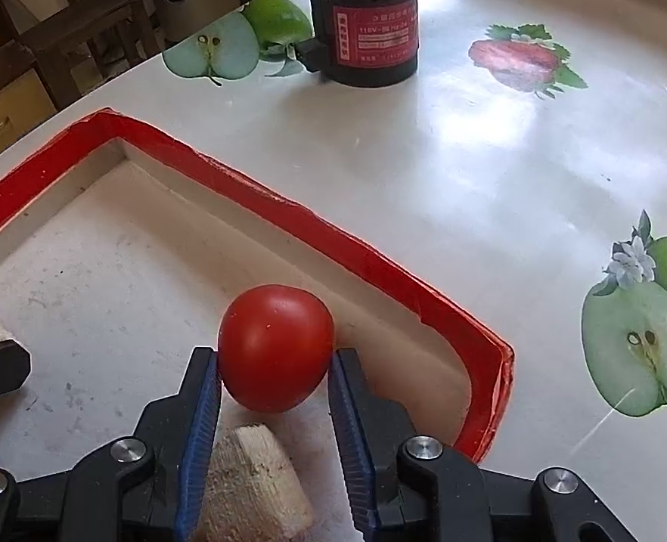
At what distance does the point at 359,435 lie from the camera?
0.09 meters

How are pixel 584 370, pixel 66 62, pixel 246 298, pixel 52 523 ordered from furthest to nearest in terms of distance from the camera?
1. pixel 66 62
2. pixel 584 370
3. pixel 246 298
4. pixel 52 523

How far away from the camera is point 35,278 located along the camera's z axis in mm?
170

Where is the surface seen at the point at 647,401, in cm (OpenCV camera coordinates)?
(11.1, 4.7, 13.2)

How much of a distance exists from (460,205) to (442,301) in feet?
0.24

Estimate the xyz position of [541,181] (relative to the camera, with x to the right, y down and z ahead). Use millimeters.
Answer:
(93, -38, 190)

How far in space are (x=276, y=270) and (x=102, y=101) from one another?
146mm

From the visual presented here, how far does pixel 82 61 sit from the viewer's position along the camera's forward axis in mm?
1498

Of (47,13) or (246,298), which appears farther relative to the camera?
(47,13)

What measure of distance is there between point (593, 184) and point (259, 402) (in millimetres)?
172

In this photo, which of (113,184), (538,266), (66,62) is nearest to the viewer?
(538,266)

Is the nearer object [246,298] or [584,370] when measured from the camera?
[246,298]

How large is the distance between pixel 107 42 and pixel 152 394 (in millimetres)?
2155

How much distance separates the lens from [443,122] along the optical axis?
0.22 m

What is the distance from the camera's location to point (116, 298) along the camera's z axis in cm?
16.3

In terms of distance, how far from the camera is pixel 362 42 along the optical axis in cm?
21.5

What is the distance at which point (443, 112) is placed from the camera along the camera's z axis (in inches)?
8.69

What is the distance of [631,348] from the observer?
143mm

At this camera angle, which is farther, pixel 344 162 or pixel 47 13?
pixel 47 13

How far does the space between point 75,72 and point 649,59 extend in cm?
177.4

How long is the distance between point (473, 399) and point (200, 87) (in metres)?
0.21

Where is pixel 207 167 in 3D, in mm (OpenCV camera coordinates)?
(-46, -38, 163)

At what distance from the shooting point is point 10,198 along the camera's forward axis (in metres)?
0.17
